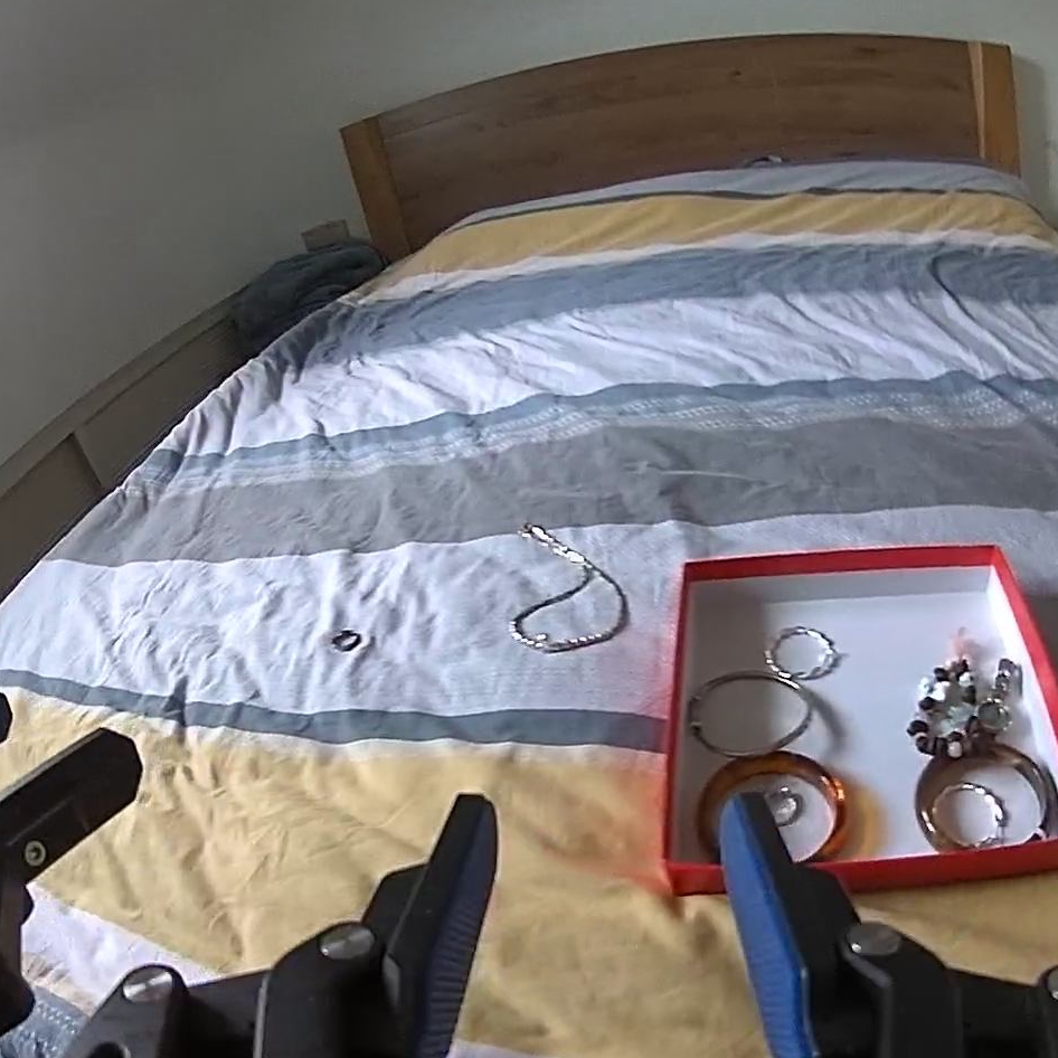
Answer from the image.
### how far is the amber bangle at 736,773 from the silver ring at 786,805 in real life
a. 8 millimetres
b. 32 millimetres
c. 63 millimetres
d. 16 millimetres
b

